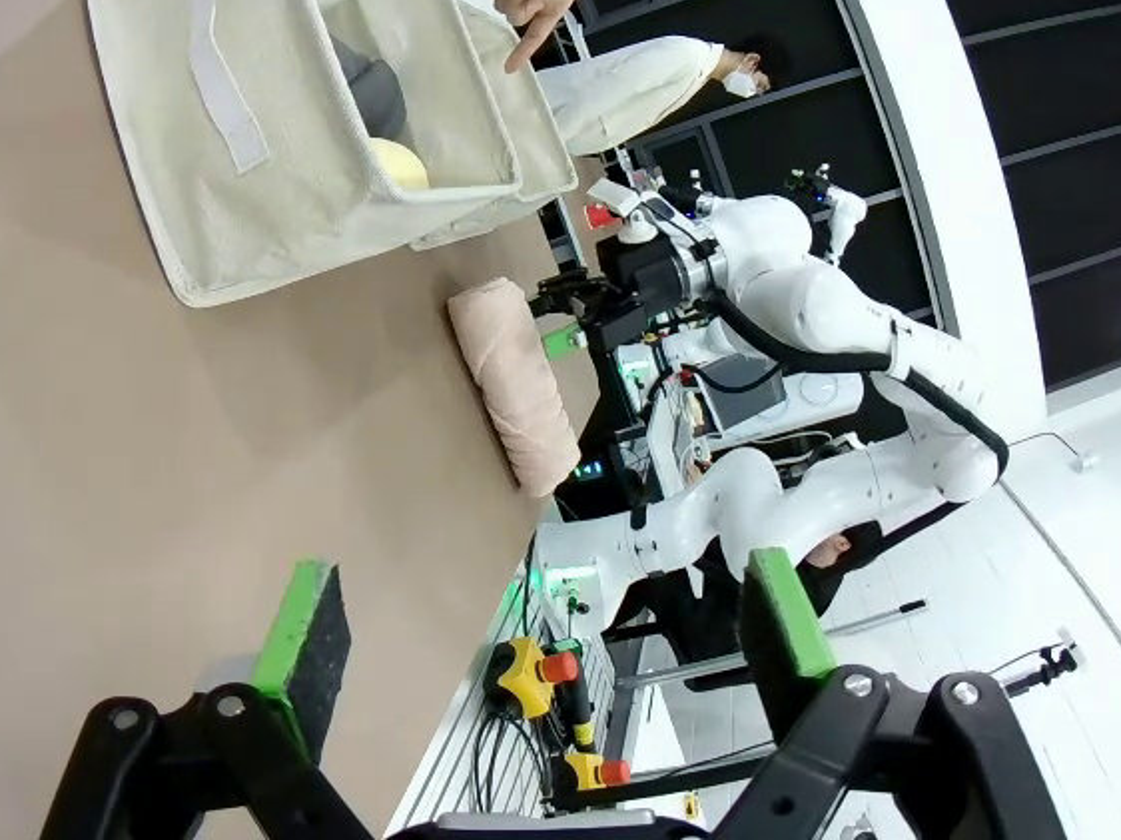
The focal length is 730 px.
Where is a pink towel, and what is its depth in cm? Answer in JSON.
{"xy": [517, 384], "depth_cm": 68.8}
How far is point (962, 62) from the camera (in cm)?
337.6
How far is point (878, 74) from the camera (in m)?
3.627
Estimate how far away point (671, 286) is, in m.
0.717
